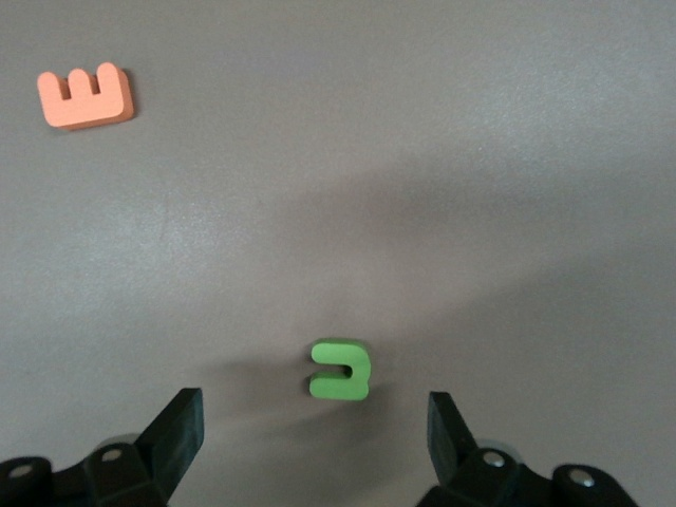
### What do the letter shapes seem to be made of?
They look like they're made of plastic or foam.

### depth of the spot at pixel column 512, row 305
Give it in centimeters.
~17.4 centimeters

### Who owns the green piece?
Can't tell from the photo.

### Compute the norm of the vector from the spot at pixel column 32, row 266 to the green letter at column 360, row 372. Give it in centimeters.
~14.3 centimeters

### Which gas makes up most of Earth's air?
Nitrogen.

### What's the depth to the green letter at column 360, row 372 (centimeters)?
~16.7 centimeters

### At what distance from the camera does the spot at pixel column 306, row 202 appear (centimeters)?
~16.8 centimeters

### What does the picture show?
An orange E-shaped piece and a green U-shaped piece lie on a plain grey surface, with two black gripper fingers at the bottom edge.

